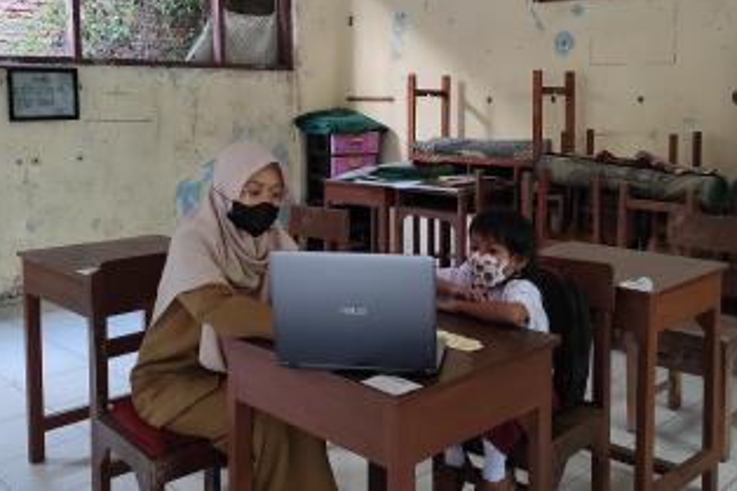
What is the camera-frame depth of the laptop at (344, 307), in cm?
142.6
